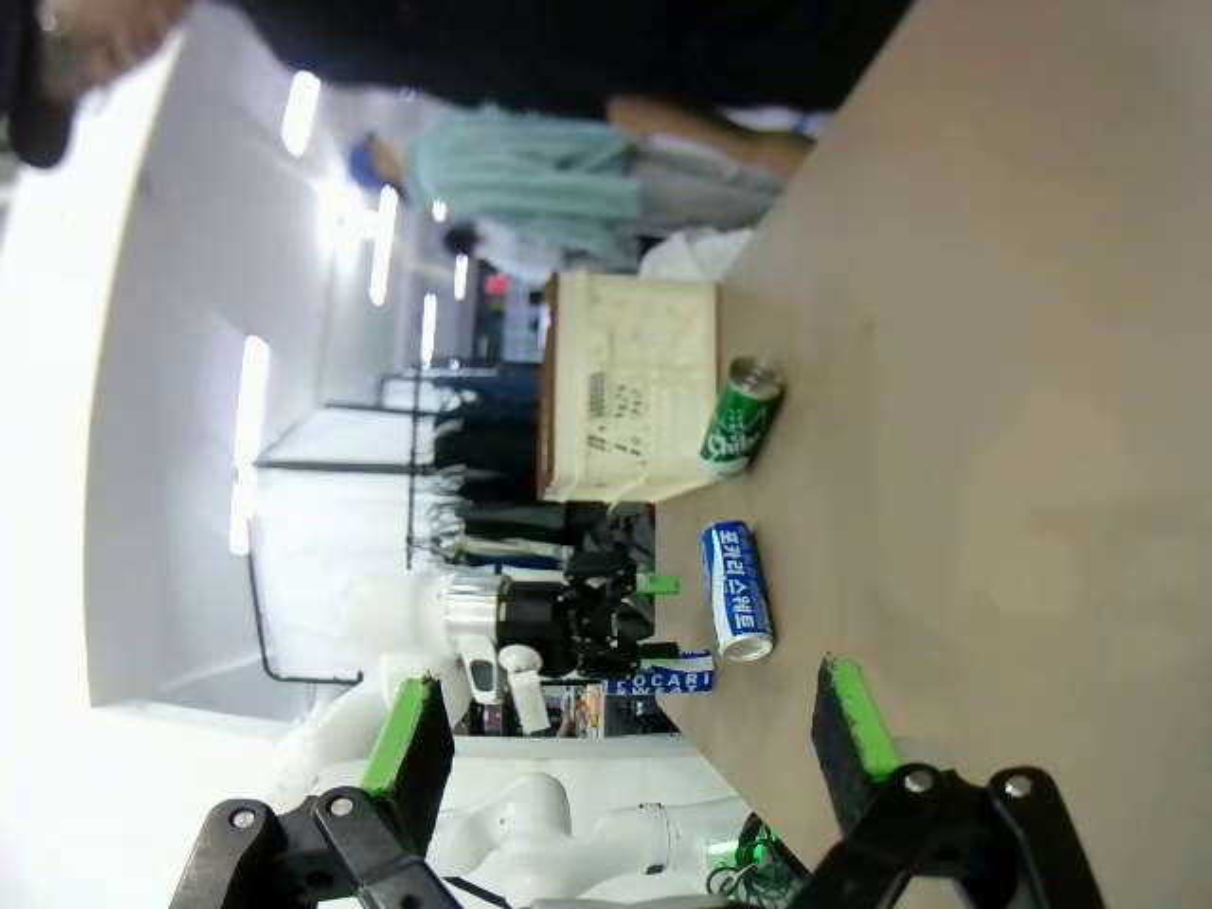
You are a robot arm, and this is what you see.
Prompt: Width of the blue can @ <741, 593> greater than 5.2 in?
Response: no

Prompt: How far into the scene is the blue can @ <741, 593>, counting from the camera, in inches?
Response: 24.5 in

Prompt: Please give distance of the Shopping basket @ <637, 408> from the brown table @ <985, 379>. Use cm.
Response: 51.7 cm

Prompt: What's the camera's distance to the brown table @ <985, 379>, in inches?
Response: 12.7 in

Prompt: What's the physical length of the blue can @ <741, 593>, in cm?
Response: 13.4 cm

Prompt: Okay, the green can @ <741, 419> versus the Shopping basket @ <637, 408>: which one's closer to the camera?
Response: the green can

